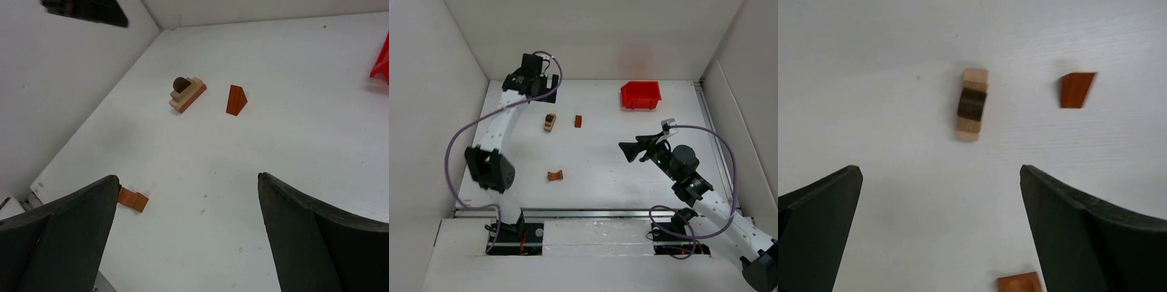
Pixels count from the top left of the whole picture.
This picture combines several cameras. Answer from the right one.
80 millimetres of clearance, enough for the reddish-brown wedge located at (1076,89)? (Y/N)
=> Y.
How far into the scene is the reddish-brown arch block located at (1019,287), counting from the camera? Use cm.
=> 38.3 centimetres.
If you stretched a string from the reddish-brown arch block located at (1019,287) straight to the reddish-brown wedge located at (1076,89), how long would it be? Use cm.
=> 28.9 centimetres.
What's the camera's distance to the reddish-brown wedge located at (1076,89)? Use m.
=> 0.346 metres.
